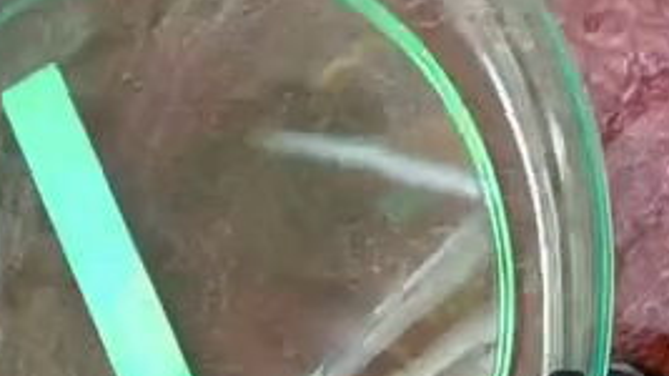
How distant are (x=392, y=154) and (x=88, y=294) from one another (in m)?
0.064

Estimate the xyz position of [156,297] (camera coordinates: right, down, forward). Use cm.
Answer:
(-3.2, 2.0, 15.6)

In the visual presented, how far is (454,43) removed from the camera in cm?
14.1

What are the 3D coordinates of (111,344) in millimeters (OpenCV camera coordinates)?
(-40, 29, 157)

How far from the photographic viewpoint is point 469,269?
133 mm

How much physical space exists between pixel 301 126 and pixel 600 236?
5.6cm

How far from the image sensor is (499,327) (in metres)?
0.129

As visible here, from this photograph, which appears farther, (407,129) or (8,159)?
(8,159)

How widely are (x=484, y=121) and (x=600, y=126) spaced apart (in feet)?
0.063

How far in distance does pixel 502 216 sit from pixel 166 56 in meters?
0.071

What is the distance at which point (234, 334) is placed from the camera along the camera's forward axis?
148 mm

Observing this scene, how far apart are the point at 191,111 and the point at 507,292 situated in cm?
6.8

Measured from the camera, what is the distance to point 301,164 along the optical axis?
149mm

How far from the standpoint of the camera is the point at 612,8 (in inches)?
5.21

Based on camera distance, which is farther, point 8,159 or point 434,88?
point 8,159

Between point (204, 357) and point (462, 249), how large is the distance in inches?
2.01

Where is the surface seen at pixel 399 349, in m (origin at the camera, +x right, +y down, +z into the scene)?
(0.011, 0.027, 0.135)

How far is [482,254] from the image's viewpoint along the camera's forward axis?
5.22 inches

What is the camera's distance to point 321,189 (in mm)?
147

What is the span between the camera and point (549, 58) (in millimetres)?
135

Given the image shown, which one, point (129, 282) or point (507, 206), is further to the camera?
point (129, 282)
